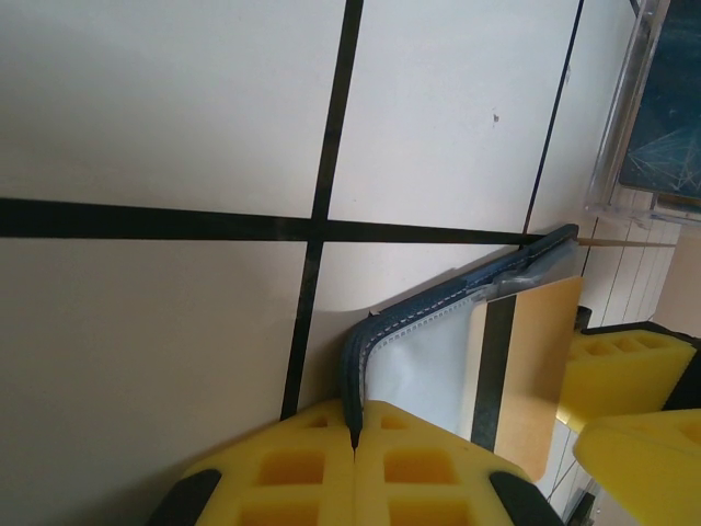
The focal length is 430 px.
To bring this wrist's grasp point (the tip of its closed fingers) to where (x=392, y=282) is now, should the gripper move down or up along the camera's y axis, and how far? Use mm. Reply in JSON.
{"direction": "up", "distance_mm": 30}

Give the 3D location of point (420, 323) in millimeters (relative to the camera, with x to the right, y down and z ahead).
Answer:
(17, 14, 102)

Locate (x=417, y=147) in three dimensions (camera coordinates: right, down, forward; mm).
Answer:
(15, -25, 91)

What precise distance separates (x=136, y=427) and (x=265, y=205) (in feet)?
0.119

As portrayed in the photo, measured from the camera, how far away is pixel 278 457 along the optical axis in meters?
0.071

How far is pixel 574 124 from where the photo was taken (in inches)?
6.29

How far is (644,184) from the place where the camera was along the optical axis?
0.627 ft

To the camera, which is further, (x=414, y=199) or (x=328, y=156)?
(x=414, y=199)

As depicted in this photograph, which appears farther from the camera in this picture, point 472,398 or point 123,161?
point 472,398

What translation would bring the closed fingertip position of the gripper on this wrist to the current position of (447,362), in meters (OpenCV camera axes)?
(0.025, -0.008, 0.022)

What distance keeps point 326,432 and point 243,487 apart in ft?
0.063

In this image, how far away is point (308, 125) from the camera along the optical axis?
0.224 feet

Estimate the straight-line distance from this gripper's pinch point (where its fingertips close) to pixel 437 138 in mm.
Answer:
65

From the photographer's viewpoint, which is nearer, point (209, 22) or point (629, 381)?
point (209, 22)

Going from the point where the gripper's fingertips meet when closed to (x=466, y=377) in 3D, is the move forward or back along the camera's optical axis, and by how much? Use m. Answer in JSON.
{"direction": "forward", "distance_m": 0.032}

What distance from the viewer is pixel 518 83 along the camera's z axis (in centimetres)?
11.8

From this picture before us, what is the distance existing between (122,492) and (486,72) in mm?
111

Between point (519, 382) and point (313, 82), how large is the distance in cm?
12.0

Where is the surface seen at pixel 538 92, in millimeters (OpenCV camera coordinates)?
(57, -52, 129)

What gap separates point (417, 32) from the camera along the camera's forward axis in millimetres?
82

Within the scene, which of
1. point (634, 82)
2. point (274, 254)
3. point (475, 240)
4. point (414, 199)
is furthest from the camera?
point (634, 82)

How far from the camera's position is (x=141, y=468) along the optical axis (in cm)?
6.2

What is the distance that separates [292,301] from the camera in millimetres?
76

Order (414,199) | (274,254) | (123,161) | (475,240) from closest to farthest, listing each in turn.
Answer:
(123,161) < (274,254) < (414,199) < (475,240)

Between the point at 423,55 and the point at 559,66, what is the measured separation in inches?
2.98

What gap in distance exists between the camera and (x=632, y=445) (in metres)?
0.122

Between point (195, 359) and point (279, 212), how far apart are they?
2.6 centimetres
